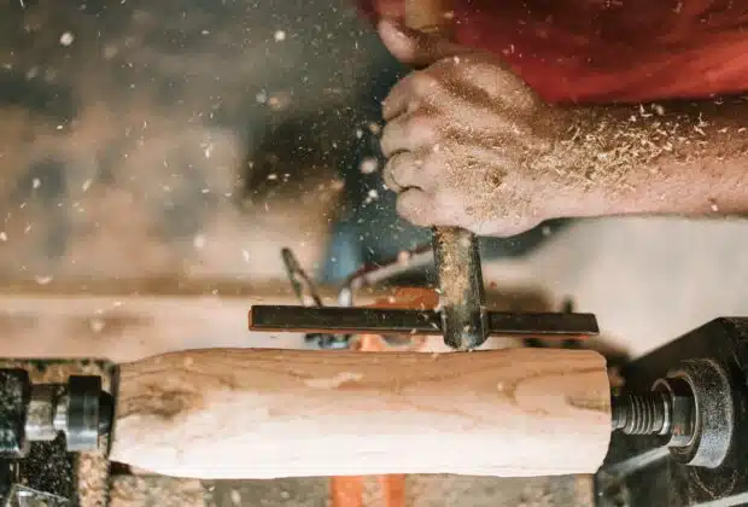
the threaded metal rod aperture needed ... 2.4cm.
the wooden workpiece real width ... 6.7cm.
the wooden workpiece long side ... 28.2cm.
